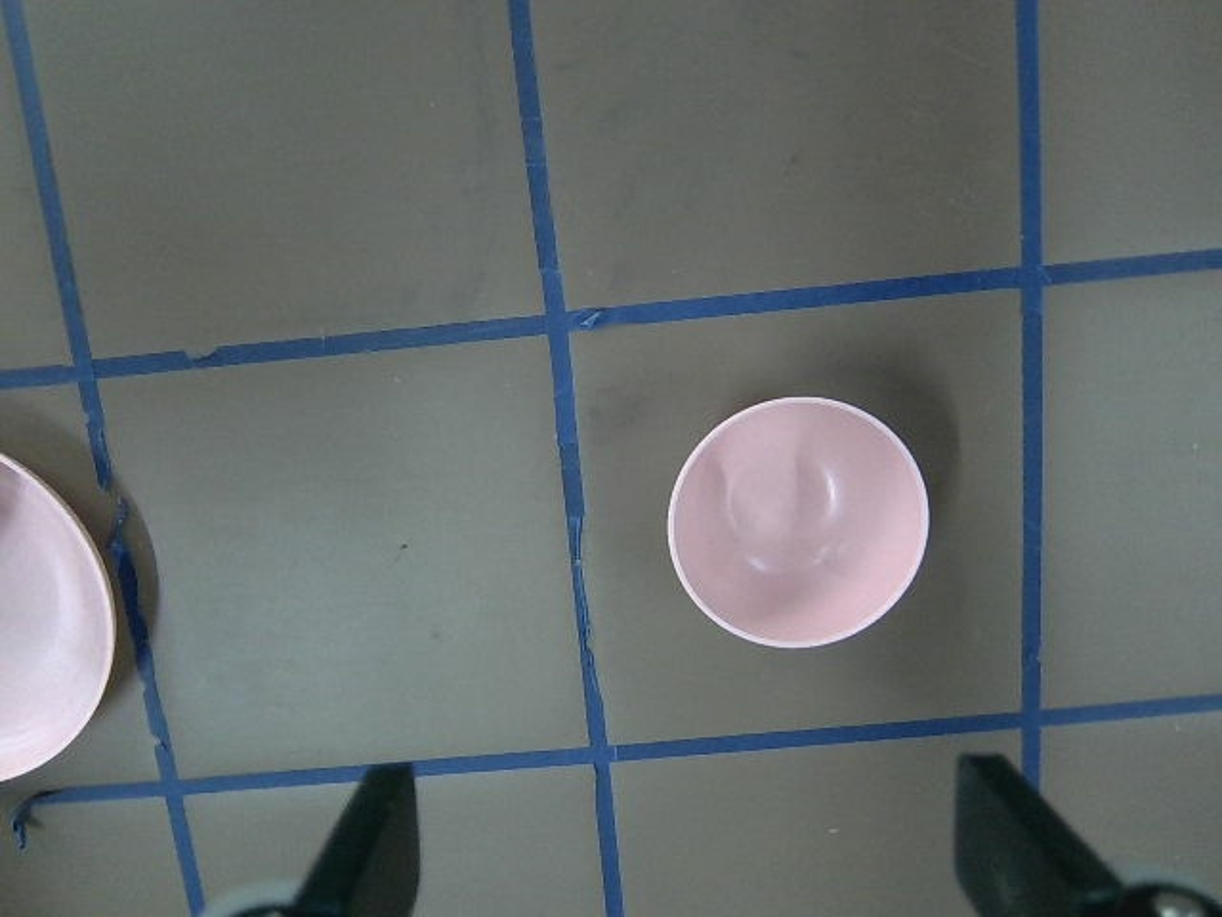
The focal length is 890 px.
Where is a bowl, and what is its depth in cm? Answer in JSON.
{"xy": [799, 501], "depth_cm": 45.2}
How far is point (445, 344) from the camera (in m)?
0.444
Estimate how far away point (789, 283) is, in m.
0.435
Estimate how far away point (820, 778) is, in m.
0.488
